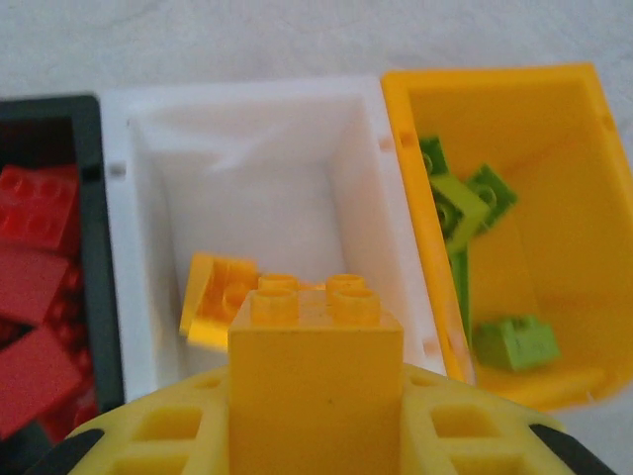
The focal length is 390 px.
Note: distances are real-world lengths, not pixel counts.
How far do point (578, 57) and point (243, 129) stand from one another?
0.926 feet

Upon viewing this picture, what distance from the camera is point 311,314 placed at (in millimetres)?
78

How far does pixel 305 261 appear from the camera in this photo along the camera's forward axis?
0.765 ft

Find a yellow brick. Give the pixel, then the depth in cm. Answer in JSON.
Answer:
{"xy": [315, 361], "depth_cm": 6.9}

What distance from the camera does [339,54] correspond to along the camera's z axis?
26.7 centimetres

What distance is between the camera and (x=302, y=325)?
7.0 centimetres

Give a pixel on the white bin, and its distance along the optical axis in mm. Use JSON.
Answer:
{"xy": [248, 91], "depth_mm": 166}

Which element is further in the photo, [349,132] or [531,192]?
[531,192]

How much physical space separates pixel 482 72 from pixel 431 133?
0.045 m

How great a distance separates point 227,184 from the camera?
0.765 feet

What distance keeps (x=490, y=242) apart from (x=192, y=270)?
0.187 m

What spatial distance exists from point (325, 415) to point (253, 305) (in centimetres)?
2.4

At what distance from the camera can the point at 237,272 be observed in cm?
17.2

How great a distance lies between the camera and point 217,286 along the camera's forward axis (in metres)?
0.165

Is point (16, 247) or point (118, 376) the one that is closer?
point (118, 376)

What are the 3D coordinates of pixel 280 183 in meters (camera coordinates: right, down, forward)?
(-0.019, -0.034, 0.239)

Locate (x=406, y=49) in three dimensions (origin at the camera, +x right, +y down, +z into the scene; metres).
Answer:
(0.069, -0.135, 0.277)

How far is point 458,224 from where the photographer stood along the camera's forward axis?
207 mm

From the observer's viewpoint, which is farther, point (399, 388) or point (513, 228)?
point (513, 228)
